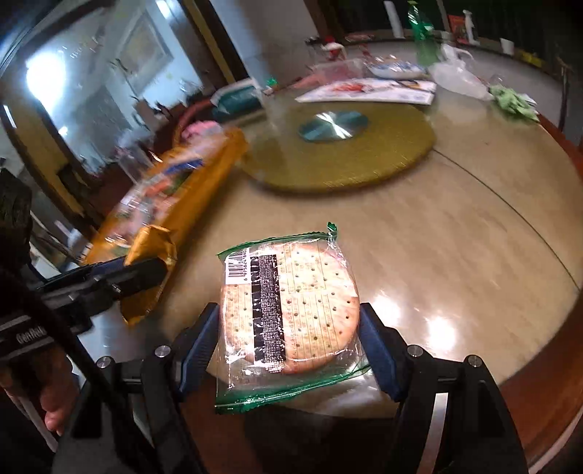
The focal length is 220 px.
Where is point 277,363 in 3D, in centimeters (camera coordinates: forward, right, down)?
(8.8, -0.5, 5.0)

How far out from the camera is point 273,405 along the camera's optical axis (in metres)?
0.136

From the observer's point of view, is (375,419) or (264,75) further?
(264,75)

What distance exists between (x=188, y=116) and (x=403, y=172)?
4.762 ft

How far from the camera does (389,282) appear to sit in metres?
0.168

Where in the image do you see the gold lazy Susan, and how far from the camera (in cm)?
(343, 146), 27.7 cm

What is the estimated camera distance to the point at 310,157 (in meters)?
0.284

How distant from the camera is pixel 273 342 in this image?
93 mm

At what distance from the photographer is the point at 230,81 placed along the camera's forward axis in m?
1.384

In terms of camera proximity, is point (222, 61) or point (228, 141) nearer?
point (228, 141)

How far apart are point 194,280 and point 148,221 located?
0.105m

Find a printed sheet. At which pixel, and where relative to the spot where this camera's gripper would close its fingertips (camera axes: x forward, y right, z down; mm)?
(368,91), offset (263, 177, -384)

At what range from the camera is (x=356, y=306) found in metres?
0.100

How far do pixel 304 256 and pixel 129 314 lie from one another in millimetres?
145

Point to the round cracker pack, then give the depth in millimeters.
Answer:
(288, 306), 101 millimeters

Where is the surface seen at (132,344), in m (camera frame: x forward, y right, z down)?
(0.212, -0.198, 0.123)

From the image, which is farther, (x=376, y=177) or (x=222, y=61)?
(x=222, y=61)

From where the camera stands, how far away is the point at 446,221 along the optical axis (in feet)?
0.583

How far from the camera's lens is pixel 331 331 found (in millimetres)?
93

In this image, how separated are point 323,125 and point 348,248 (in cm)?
23.5
